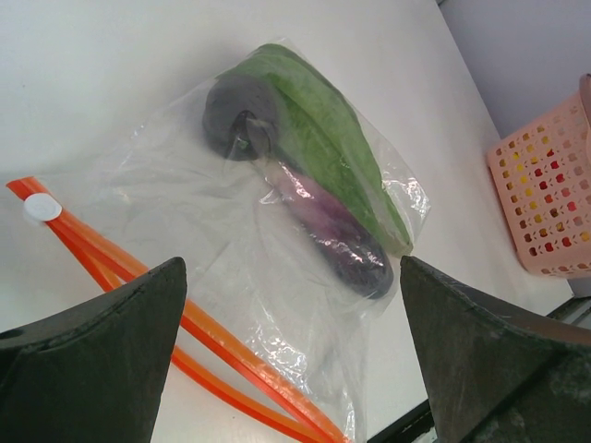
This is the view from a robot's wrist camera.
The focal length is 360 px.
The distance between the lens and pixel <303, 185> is 30.3 cm.
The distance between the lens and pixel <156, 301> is 11.7 cm.
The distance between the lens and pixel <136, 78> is 27.7 cm.
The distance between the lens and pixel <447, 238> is 46.0 cm.
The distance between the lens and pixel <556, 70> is 68.1 cm.
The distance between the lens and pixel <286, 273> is 29.3 cm.
